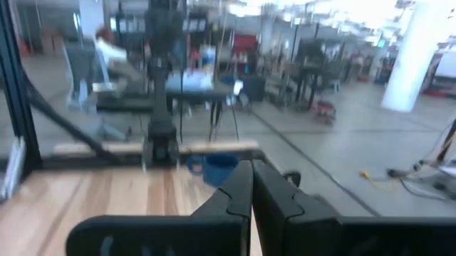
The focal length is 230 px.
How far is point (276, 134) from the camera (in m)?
3.576
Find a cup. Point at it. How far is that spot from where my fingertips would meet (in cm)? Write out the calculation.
Where the fingertips would meet: at (251, 168), depth ~ 10.9 cm
Cup: at (219, 163), depth ~ 69.2 cm
Ahead = object depth - fingertip depth = 69.2 - 10.9 = 58.3 cm
Right of the fingertips ~ -4.0 cm
Down from the fingertips ~ 8.5 cm
Total distance = sqrt(ahead**2 + right**2 + down**2) = sqrt(58.3**2 + (-4.0)**2 + 8.5**2) = 59.1 cm
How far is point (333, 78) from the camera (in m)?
4.903
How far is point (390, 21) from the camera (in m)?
4.655
